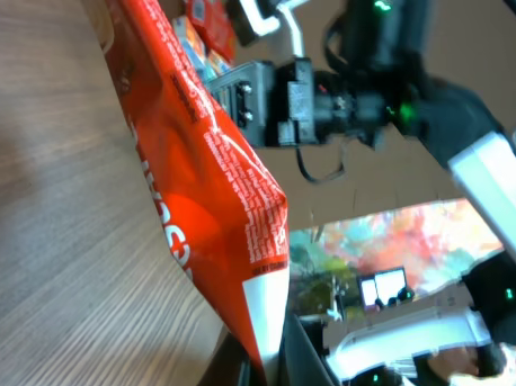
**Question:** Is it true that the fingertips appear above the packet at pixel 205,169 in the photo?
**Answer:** No.

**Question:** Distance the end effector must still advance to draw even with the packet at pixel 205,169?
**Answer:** 0.3 inches forward.

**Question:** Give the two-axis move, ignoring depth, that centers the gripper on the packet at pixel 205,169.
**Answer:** You'd go 0.5 inches left and 1.7 inches up.

